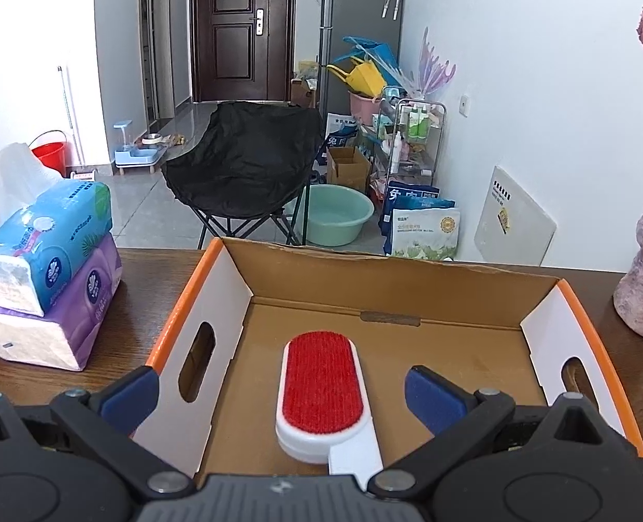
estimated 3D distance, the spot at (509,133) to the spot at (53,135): 264.5 centimetres
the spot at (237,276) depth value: 33.6 centimetres
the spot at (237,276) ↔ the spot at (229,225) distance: 133.0 centimetres
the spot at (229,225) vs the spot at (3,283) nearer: The spot at (3,283)
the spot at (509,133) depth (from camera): 118.4 centimetres
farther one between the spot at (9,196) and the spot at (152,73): The spot at (152,73)
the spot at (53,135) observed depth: 207.6 centimetres
